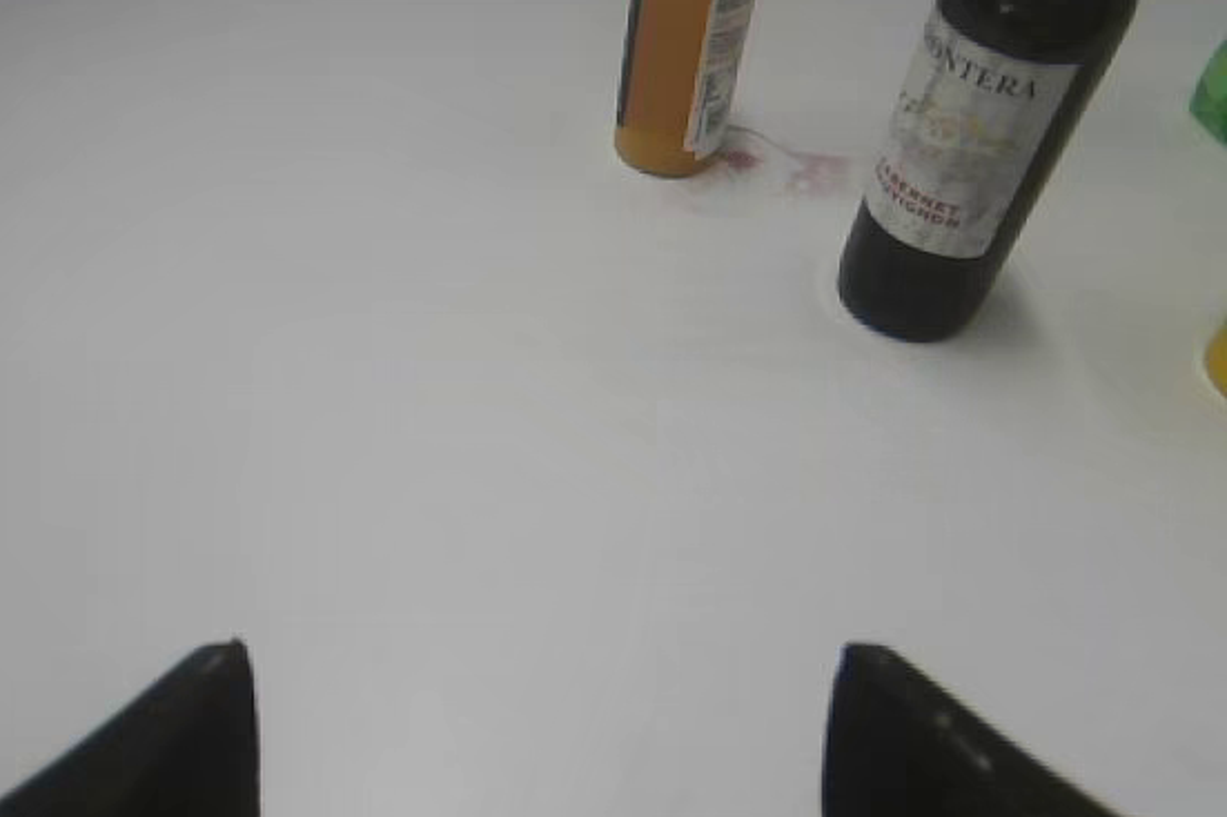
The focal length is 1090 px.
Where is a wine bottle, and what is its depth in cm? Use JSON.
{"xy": [987, 134], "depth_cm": 37.7}
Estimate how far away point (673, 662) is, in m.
0.357
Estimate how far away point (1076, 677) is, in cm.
35.9
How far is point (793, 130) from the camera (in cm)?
54.6
